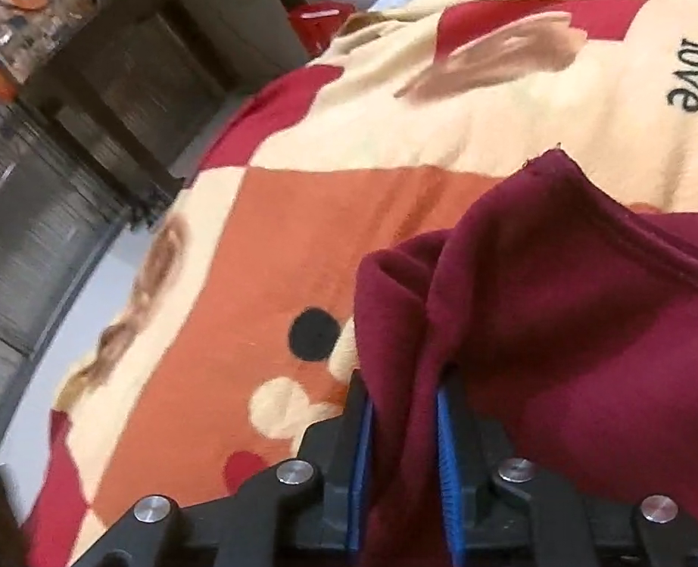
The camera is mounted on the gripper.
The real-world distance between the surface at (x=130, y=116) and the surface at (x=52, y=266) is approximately seventy-nine centimetres.
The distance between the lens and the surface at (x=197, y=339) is twenty-eight centimetres.
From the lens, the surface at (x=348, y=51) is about thirty-seven centimetres away.
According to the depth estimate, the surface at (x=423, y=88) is twenty-seven centimetres from the camera.
